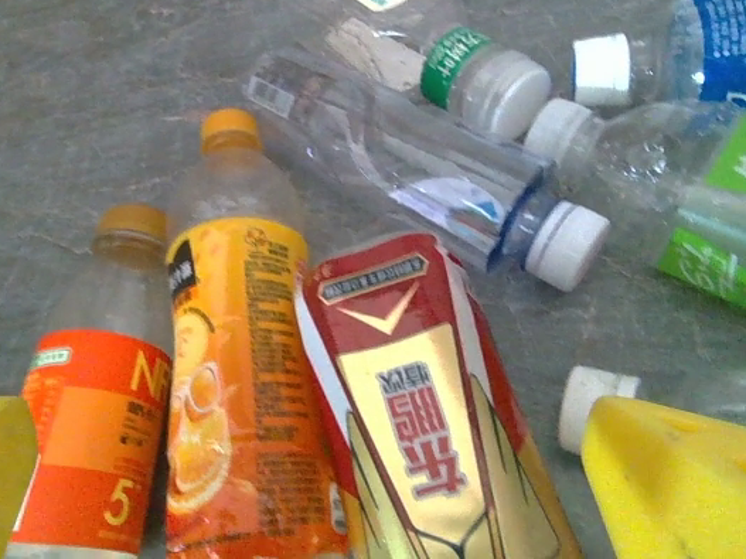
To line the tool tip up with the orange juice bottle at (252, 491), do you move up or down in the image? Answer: down
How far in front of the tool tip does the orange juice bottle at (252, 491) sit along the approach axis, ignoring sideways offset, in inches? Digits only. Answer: 1.8
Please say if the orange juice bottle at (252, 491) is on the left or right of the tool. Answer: left
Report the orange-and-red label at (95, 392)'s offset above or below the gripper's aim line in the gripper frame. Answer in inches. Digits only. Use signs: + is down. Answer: 3.1
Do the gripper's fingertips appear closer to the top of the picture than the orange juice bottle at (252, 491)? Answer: yes
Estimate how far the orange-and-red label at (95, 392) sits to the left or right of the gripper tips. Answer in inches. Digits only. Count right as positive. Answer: -3.2
